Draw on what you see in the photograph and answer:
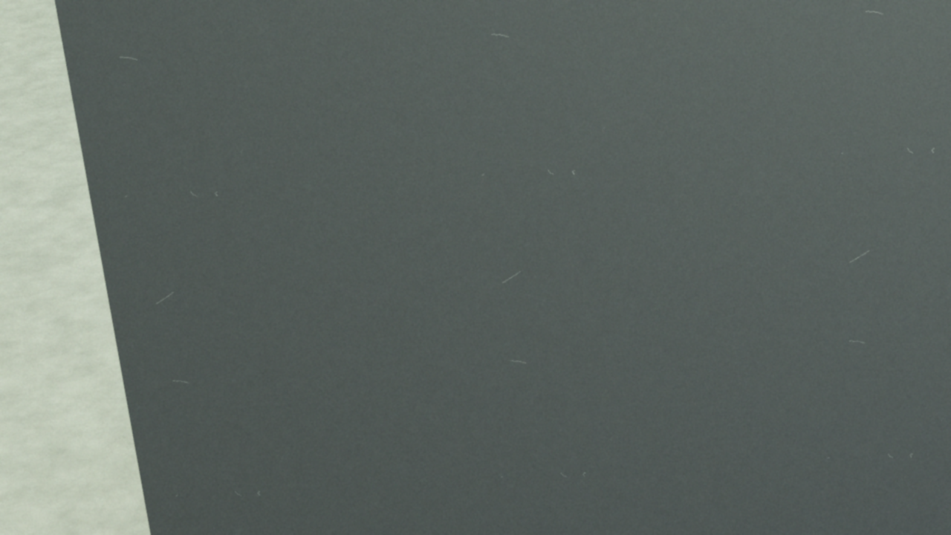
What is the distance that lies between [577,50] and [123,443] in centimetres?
225.9

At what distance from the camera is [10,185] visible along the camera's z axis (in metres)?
3.520

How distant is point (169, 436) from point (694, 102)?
145 mm

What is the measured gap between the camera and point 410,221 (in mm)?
348

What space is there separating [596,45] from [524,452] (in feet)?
0.333

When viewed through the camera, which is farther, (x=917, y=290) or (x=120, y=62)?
(x=917, y=290)

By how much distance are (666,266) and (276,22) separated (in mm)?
102

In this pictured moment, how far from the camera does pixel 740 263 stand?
0.354 meters

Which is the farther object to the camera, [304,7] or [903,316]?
[903,316]

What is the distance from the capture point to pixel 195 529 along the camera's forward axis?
383 millimetres

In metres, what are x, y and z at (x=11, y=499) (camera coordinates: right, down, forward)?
(-0.697, 0.349, 2.366)

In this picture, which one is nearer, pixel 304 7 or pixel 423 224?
pixel 304 7

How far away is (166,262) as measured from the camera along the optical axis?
0.352 m

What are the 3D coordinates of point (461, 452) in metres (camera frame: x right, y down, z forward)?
(-0.003, 0.044, 0.375)

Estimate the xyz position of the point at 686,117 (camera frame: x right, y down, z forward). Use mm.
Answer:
(45, -32, 339)

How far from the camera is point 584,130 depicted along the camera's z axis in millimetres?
340

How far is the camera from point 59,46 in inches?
175.55

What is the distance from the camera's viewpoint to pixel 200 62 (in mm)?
332

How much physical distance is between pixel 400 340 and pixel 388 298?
0.037ft

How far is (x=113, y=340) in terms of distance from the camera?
2.813 metres

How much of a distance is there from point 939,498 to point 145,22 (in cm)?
21.7
